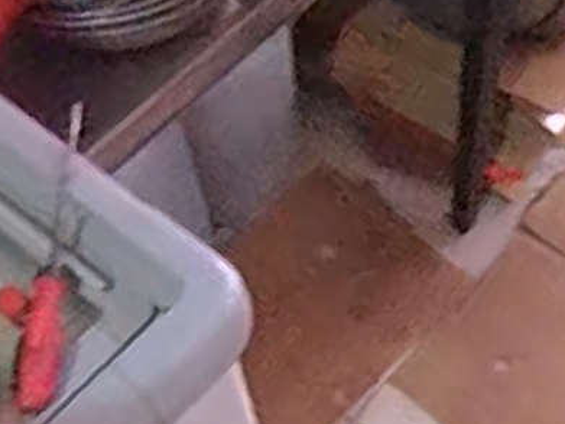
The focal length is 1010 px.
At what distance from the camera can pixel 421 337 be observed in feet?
5.128

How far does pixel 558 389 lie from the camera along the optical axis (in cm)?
151.9

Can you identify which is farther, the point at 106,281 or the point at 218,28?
the point at 218,28

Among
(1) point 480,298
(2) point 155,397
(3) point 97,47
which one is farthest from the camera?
(1) point 480,298

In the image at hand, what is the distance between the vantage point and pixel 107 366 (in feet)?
2.436

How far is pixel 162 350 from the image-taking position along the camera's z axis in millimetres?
742

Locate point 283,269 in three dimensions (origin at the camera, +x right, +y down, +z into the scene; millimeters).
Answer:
(3, 95, 1657)

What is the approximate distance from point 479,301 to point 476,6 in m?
0.487

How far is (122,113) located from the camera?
1.317 m

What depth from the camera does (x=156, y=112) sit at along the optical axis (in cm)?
134.1

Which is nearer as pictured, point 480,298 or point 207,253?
point 207,253

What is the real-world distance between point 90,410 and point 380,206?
1.013 m

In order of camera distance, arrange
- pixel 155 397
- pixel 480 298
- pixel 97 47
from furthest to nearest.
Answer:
1. pixel 480 298
2. pixel 97 47
3. pixel 155 397

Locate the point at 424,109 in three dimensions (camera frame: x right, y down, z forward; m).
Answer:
(0.241, -0.174, 1.704)

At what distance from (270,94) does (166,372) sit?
37.13 inches

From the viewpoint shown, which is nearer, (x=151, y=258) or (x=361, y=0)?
(x=151, y=258)

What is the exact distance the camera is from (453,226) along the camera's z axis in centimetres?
164.1

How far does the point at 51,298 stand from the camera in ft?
2.507

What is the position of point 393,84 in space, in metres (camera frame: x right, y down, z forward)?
(0.190, -0.217, 1.720)

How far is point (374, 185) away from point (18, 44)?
0.693 m

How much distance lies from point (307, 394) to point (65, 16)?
2.197ft

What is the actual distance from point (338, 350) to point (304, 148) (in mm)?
362

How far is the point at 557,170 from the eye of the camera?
1.672 meters
